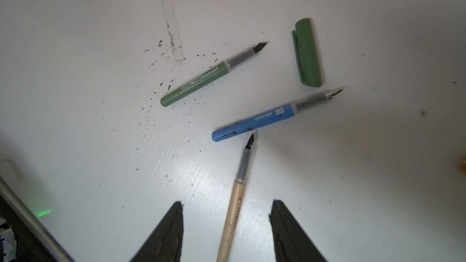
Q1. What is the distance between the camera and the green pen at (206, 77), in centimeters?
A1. From where the picture was taken, the green pen at (206, 77) is about 18.0 cm away.

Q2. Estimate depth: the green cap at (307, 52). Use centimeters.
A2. Along the camera's viewing axis, the green cap at (307, 52) is 15.9 cm out.

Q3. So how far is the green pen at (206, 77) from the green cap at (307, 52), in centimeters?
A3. The distance from the green pen at (206, 77) to the green cap at (307, 52) is 9.6 cm.

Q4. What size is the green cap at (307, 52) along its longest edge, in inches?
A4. The maximum extent of the green cap at (307, 52) is roughly 2.2 in.

